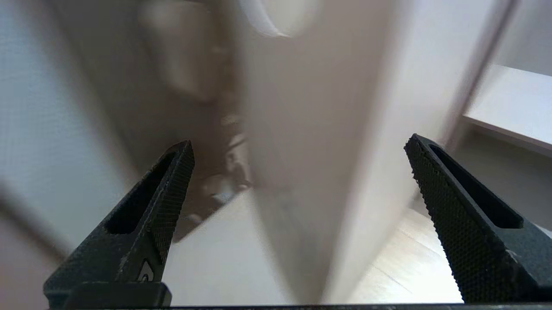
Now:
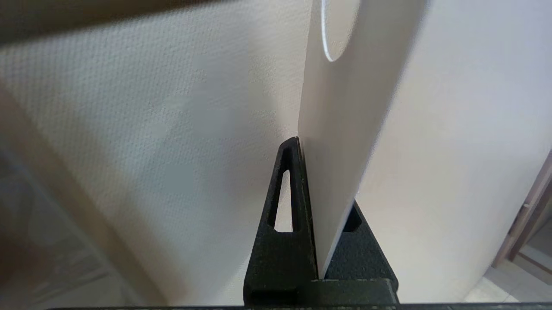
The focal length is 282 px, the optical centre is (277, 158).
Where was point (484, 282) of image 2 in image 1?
[409, 211]
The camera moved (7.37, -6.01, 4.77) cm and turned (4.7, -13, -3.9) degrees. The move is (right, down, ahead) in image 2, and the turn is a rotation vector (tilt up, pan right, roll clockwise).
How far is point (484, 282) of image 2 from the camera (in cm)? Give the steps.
In image 1: (409, 211)
Lens distortion: small
Without the rotation = (409, 211) rotated by (-4.7, 13, 3.9) degrees = (497, 258)
Shift in y = 258 − 282 = -24 px
Pixels from centre = 258 − 158 = 100 px
Depth = (focal length × move down − pixels from centre × move ahead) ÷ shift = (282 × (-6.01) − 100 × 4.77) ÷ (-24) = (-1694.82 − 477) ÷ (-24) = -2171.82 ÷ (-24) = 90.5 cm
